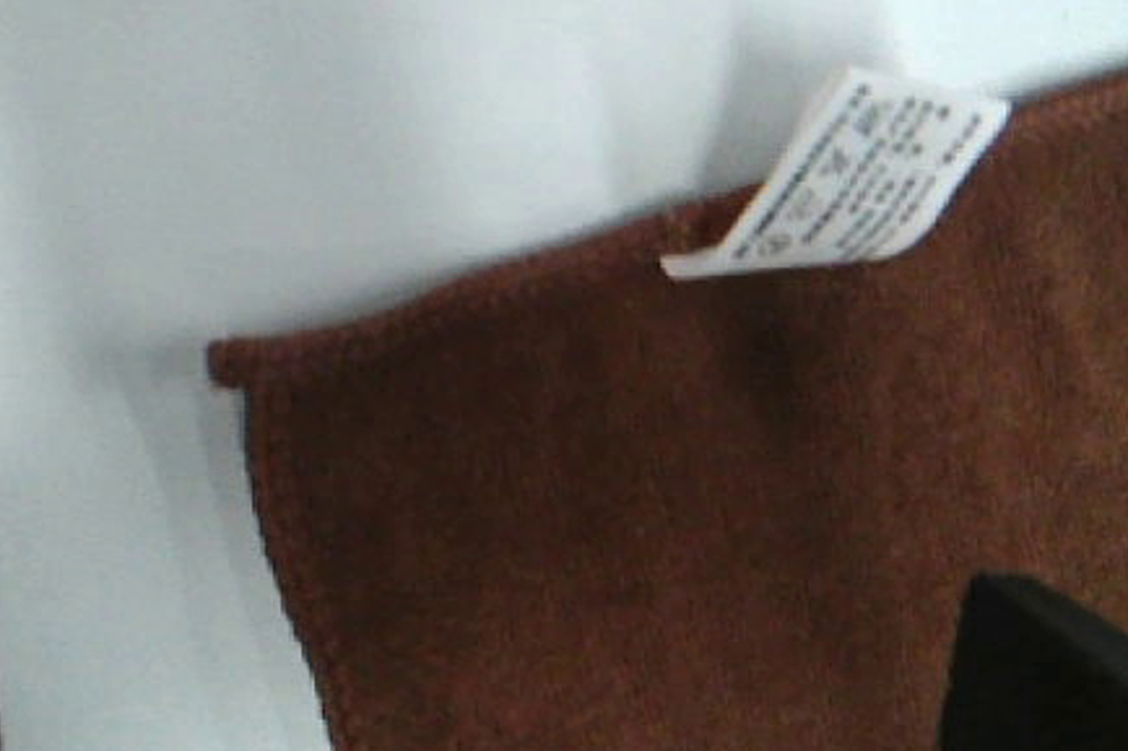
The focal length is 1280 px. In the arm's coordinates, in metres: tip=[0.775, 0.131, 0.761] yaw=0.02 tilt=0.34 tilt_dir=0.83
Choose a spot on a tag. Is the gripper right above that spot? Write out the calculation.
Tag: pixel (840, 170)
Spot straight below the gripper: (412, 585)
Gap right in the picture: about 0.042 m
Gap up in the picture: about 0.047 m
Picture right, in the arm's axes = (cos(yaw), sin(yaw)) = (cos(0.02), sin(0.02)) = (1.000, 0.020)
Picture up, in the arm's axes = (-sin(yaw), cos(yaw)) = (-0.020, 1.000)
Move = gap right * picture right + gap up * picture up = 0.042 * (1.000, 0.020) + 0.047 * (-0.020, 1.000) = (0.041, 0.048) m
New position = tip + move = (0.775, 0.131) + (0.041, 0.048) = (0.816, 0.179) m
Length of the move = sqrt(0.041^2 + 0.048^2) = 0.063 m
Lined up (within 0.02 m)? 0.063 >= 0.02, so no
